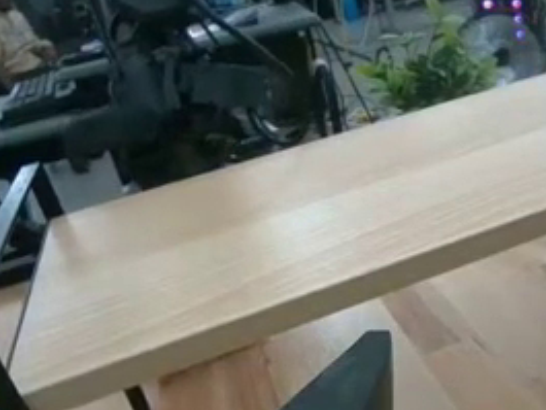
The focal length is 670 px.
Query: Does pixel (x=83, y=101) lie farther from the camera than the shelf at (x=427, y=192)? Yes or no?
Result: yes
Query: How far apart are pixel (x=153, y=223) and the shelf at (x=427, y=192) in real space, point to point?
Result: approx. 14.5 cm
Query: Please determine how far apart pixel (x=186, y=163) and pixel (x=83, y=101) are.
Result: approx. 76.7 cm
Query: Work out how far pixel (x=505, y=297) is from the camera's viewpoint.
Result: approx. 46.7 cm
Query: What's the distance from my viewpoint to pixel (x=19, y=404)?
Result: approx. 24.0 cm
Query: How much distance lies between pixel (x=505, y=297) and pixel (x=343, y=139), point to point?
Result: approx. 17.2 cm
